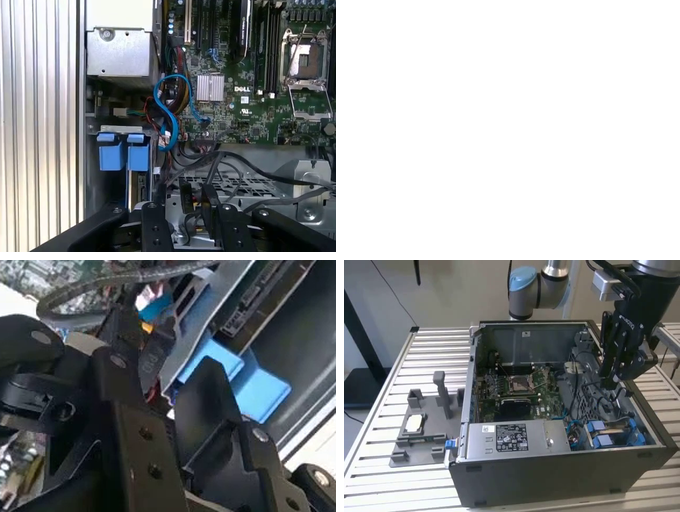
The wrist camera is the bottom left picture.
the surface at (x=78, y=442) depth (from camera): 10.1 centimetres.
the surface at (x=300, y=481) depth estimate: 11.5 centimetres.
the surface at (x=270, y=272) range from camera: 20.6 centimetres.
the surface at (x=60, y=383) observed depth: 10.2 centimetres.
Distance (the surface at (x=60, y=383), the surface at (x=193, y=346)): 12.7 centimetres.
sensor-to-surface at (x=193, y=346) distance: 22.2 centimetres.
range to the surface at (x=262, y=456): 11.1 centimetres.
viewer distance to the surface at (x=182, y=340): 24.2 centimetres.
